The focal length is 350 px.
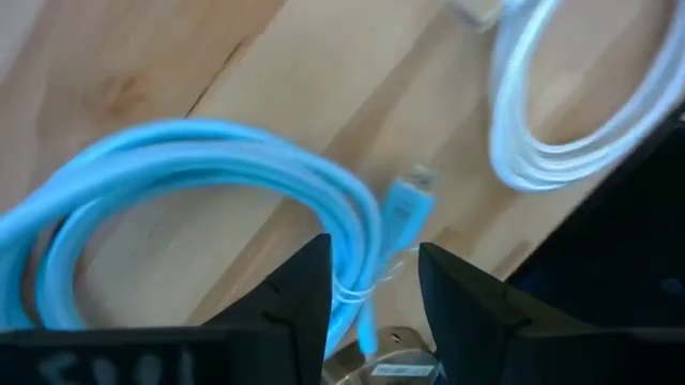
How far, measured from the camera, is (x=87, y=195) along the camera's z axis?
10.2cm

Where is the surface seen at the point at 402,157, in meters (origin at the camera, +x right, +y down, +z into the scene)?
(0.029, -0.020, 0.176)

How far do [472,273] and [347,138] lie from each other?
0.090 metres

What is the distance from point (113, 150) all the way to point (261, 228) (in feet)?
0.217

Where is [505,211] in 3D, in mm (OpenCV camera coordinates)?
(117, 11, 254)

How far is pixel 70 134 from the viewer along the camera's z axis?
4.10 inches

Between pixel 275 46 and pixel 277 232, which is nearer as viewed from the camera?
pixel 275 46

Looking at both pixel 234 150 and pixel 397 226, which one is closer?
pixel 234 150

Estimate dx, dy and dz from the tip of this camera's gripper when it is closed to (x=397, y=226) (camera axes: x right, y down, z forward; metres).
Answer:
(0.016, -0.004, 0.066)

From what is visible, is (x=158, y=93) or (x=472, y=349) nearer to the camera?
(x=472, y=349)

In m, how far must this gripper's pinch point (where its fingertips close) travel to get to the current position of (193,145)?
0.069

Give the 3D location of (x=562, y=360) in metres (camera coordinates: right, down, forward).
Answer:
(0.028, 0.022, 0.045)

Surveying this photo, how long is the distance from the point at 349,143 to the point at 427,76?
47 millimetres

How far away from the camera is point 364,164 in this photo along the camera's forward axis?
166 millimetres

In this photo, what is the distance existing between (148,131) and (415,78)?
0.110m

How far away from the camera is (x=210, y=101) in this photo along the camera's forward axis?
11.9 cm

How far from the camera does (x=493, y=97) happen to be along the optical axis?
18.0 centimetres

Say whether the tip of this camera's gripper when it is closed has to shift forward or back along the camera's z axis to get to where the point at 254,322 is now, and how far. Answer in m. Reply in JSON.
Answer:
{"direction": "back", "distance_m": 0.049}

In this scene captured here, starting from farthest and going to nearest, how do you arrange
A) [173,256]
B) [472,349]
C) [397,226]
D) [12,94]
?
[397,226] > [173,256] > [12,94] > [472,349]

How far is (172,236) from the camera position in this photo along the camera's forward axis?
0.137 m

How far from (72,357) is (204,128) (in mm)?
90

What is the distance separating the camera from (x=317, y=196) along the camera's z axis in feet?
0.431

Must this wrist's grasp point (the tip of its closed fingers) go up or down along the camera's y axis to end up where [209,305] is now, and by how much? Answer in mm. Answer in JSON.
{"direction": "down", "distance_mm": 33}

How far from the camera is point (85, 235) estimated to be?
0.117 m

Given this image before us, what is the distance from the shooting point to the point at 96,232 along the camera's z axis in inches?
4.78

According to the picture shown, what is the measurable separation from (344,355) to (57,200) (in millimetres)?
169

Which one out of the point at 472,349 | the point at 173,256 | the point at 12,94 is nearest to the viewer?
the point at 472,349
